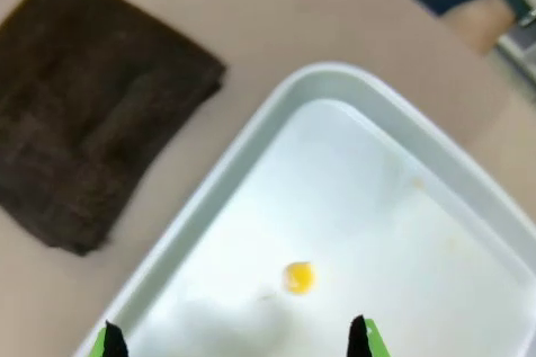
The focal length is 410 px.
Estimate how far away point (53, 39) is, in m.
0.256
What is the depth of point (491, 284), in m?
0.267
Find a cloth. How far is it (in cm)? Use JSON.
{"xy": [74, 107], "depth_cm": 24.8}
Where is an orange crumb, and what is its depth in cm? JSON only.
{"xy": [300, 276], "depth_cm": 25.4}
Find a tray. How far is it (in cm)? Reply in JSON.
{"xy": [491, 224], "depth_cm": 27.1}
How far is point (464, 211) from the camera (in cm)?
27.3
